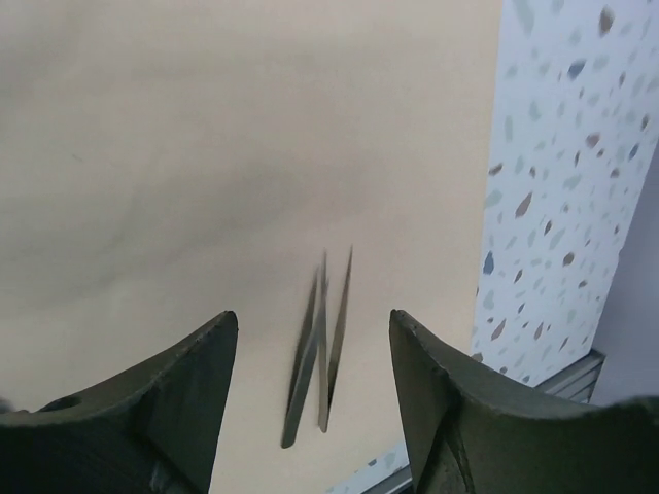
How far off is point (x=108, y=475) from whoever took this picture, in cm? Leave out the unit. 6.2
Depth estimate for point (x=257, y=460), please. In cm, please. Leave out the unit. 25.8
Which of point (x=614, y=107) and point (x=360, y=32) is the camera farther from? point (x=614, y=107)
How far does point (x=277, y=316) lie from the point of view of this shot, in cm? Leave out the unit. 22.3
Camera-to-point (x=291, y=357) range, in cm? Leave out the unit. 24.0
